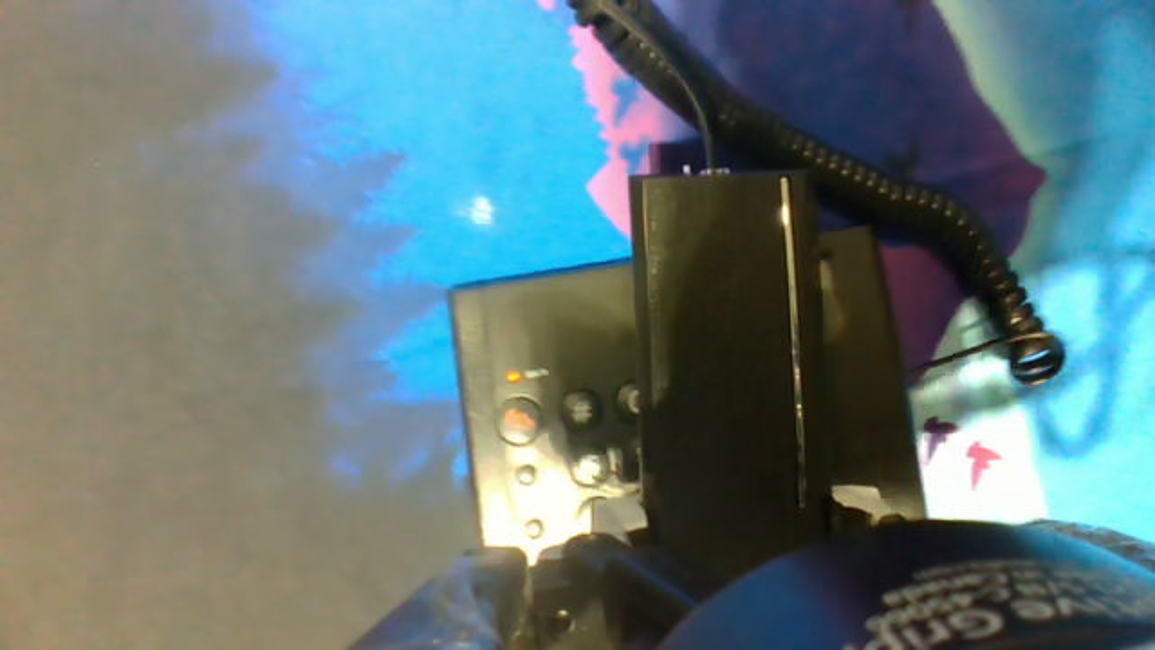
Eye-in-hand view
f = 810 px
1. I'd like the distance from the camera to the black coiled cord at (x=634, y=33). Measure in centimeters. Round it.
26 cm
